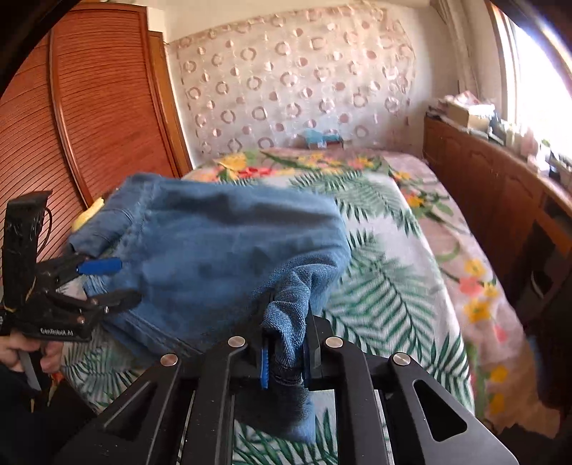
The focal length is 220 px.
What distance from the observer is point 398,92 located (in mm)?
1442

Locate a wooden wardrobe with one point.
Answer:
[89, 107]

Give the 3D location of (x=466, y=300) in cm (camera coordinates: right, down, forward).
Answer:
(53.0, 13.6, 47.3)

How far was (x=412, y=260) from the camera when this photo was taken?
24.5 centimetres

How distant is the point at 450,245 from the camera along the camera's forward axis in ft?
2.079

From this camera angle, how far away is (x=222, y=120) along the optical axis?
1.964 meters

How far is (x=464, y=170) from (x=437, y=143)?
1.528ft

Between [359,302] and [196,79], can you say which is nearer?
[359,302]

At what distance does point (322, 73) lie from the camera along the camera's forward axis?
5.006 ft

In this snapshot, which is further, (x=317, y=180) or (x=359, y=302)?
(x=317, y=180)

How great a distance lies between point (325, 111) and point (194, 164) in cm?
152.5

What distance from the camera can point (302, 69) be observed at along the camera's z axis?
153.2 centimetres

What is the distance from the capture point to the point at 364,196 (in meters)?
0.378

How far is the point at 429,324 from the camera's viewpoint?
7.12 inches

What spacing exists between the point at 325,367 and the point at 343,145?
2045 mm

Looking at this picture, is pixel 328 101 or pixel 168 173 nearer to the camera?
pixel 168 173

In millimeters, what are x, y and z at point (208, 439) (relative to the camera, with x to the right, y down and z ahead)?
(-18, 47, 41)

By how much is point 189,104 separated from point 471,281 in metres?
2.626
